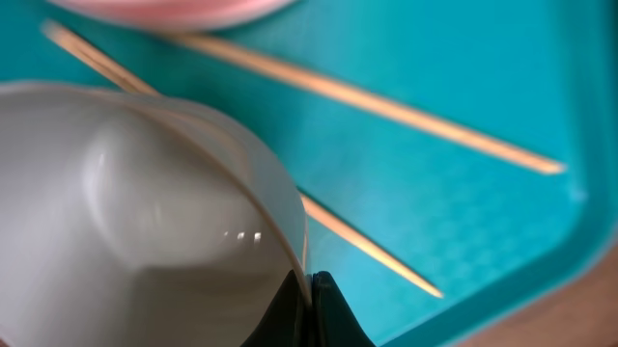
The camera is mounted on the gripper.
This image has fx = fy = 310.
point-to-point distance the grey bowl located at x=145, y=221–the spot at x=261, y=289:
0.058 m.
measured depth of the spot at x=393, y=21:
0.149 m.
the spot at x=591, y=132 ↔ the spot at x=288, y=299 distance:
0.210 m.
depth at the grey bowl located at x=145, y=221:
0.135 m.
